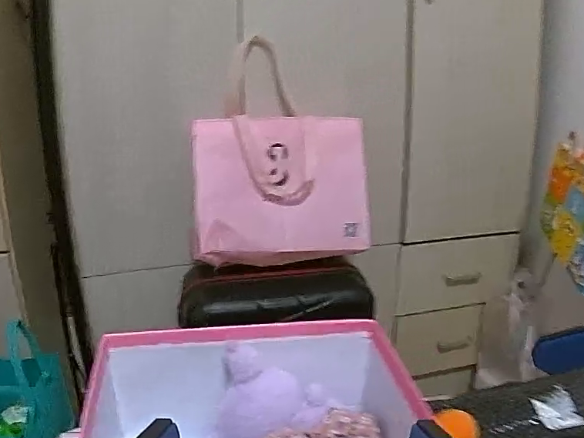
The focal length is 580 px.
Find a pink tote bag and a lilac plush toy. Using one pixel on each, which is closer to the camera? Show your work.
Pink tote bag: pixel (279, 184), depth ≈ 102.1 cm
Lilac plush toy: pixel (266, 399), depth ≈ 40.9 cm
Depths: 40.9 < 102.1
Closer: lilac plush toy
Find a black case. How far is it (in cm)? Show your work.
Position in the image: (321, 289)
Edge pixels: (181, 296), (368, 286)
Size in pixels = √((368 - 181)² + (296 - 286)²) = 187 px
Real size ≈ 34.2 cm
Depth = focal length × real size / size in pixels = 580 × 34.2 / 187 = 106.1 cm
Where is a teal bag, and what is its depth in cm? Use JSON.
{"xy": [39, 375], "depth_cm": 108.2}
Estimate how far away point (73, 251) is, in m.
1.102
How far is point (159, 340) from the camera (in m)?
0.409
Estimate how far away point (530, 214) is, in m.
1.322
